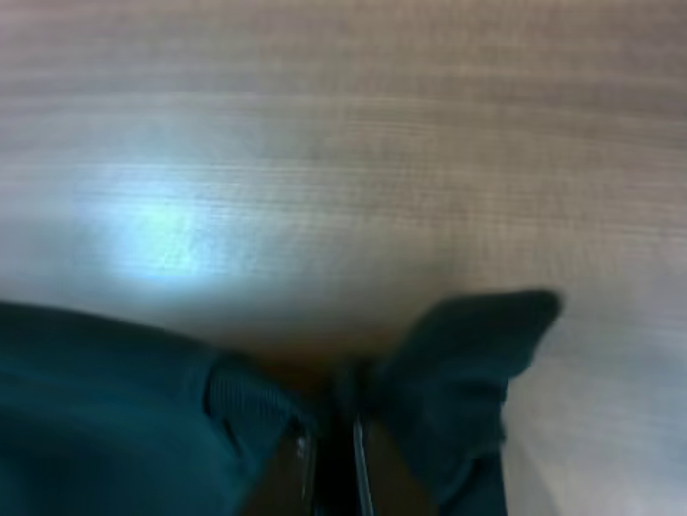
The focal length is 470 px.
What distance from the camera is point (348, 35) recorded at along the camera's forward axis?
0.263 metres

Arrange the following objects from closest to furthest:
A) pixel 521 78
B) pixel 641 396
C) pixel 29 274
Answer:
1. pixel 641 396
2. pixel 521 78
3. pixel 29 274

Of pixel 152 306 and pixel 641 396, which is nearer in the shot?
pixel 641 396

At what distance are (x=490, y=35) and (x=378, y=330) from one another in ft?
0.549

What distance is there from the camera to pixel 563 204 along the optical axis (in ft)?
0.755

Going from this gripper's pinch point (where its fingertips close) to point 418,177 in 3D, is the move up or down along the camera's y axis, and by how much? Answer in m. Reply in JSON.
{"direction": "up", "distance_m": 0.078}

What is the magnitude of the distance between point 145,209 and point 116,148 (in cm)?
4.7

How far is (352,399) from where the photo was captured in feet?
0.796

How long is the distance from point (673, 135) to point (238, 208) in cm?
22.8

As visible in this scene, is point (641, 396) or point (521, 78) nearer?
point (641, 396)

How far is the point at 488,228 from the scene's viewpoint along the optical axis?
0.238m

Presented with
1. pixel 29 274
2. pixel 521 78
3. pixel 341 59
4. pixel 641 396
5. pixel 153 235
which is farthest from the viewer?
pixel 29 274

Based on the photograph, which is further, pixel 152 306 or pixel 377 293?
pixel 152 306

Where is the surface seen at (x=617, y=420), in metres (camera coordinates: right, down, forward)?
(0.130, 0.077, 0.219)

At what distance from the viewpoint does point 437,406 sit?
232 millimetres

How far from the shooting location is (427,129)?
24.9 cm

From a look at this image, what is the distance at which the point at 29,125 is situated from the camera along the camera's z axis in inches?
12.40

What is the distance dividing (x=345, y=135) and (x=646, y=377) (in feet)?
0.635

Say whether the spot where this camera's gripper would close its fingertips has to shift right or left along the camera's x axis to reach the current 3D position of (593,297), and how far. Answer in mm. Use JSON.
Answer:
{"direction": "right", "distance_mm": 122}

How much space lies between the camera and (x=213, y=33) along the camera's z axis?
285mm

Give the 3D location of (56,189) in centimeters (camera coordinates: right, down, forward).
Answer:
(-19.1, -4.5, 30.6)

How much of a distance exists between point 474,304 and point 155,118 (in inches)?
8.78

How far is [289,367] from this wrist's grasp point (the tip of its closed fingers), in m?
0.169

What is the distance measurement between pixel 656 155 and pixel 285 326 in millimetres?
207

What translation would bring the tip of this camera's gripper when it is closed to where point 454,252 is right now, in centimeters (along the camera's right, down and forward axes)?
(5.8, -3.7, 14.7)

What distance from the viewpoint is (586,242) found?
0.227m

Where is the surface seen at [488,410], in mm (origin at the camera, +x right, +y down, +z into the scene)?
(72, 75, 228)
